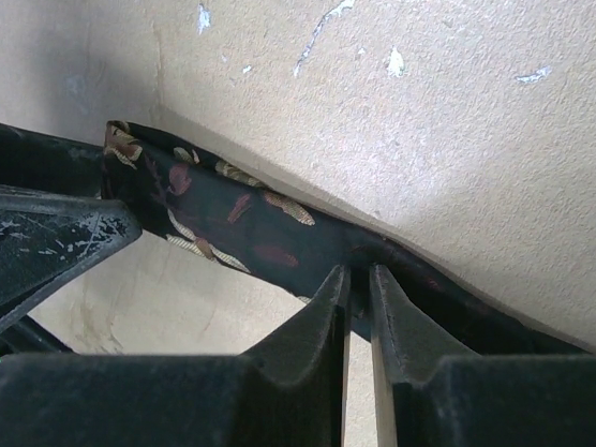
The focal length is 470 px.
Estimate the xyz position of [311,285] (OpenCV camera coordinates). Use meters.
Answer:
(0.005, 0.021, 0.156)

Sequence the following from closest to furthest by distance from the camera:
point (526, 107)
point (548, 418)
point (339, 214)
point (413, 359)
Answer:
1. point (548, 418)
2. point (413, 359)
3. point (526, 107)
4. point (339, 214)

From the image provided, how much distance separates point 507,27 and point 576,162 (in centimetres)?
3.7

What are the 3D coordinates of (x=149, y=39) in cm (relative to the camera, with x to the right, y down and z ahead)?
(-5.3, -6.7, 17.8)

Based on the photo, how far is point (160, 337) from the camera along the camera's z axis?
0.828 feet

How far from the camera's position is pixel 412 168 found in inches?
5.23

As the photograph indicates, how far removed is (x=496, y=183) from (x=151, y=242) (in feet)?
0.53

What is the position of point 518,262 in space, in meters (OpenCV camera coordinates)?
(0.062, 0.011, 0.123)

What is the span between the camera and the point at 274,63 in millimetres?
149

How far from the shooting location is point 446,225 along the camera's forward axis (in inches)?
5.21

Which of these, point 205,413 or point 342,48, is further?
point 342,48

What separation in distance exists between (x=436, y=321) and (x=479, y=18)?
85 millimetres

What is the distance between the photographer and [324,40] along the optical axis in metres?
0.14

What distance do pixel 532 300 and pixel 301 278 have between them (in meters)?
0.07

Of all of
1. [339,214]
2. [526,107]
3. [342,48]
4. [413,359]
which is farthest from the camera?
[339,214]

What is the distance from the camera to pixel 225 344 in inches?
8.69

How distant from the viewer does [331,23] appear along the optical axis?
132 millimetres

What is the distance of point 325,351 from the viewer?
8.1 centimetres

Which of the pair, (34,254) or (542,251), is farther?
(34,254)

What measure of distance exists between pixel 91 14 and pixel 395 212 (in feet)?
0.47

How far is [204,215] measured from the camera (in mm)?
169

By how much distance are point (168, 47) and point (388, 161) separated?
92mm

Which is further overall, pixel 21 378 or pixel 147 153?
pixel 147 153
